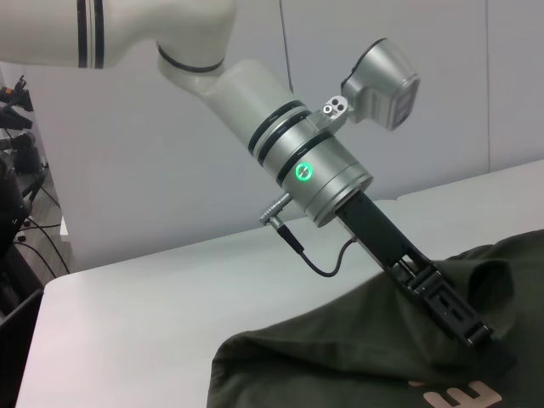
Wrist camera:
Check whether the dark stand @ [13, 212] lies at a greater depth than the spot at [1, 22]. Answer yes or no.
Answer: Yes
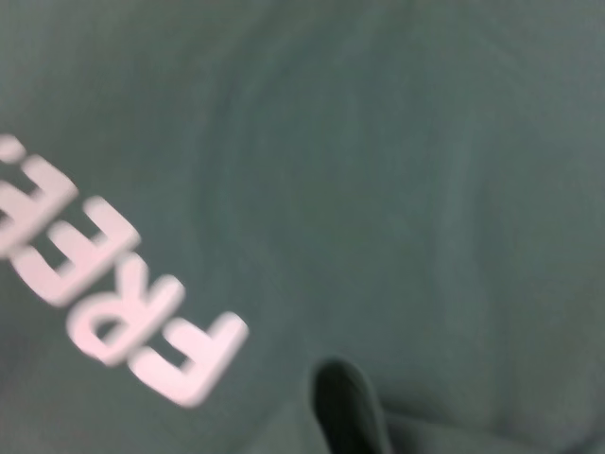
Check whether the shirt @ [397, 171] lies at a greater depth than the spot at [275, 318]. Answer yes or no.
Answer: Yes
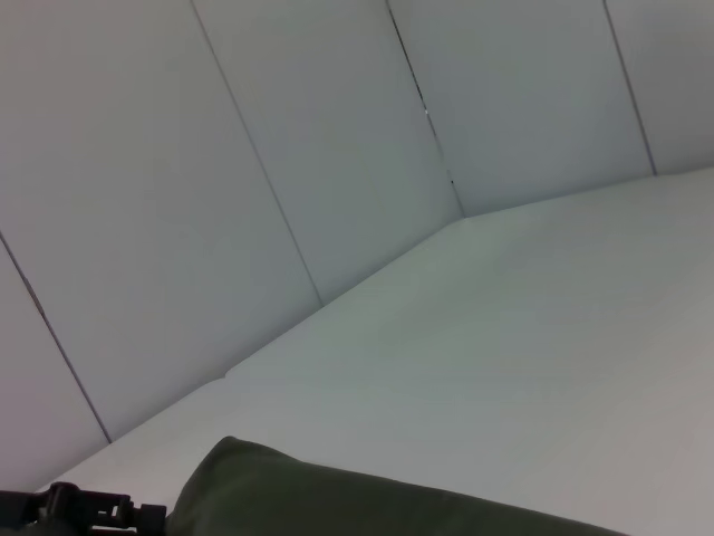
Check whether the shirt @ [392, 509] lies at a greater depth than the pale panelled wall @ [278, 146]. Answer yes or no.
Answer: No
